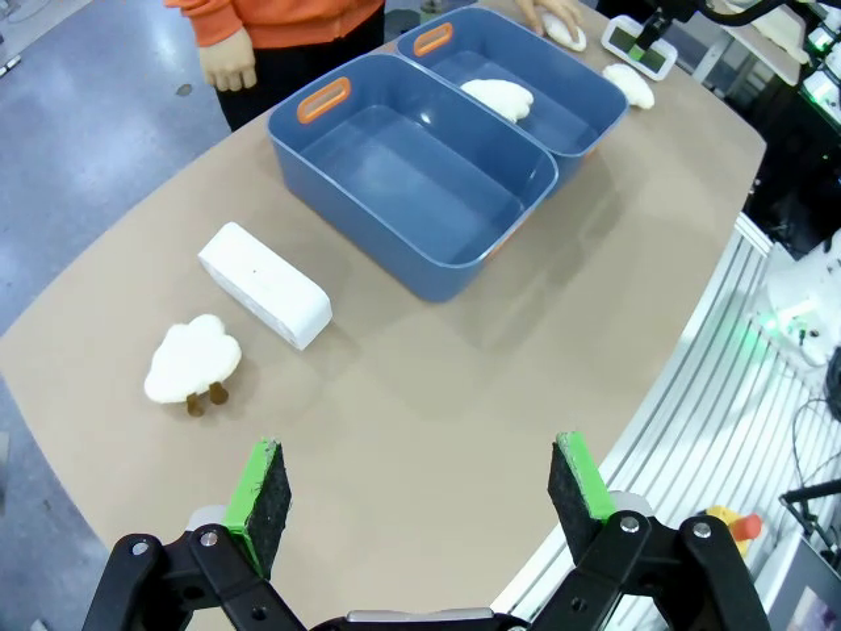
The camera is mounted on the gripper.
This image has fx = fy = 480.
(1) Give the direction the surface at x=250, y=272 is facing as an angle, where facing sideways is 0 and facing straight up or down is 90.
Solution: Roughly 88°
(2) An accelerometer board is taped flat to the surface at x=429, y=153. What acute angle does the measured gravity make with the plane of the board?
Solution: Roughly 89°
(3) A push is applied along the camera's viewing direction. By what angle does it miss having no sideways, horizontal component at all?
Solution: Roughly 23°
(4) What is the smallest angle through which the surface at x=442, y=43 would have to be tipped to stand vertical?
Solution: Roughly 6°
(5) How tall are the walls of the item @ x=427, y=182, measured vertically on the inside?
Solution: Roughly 8.6 cm
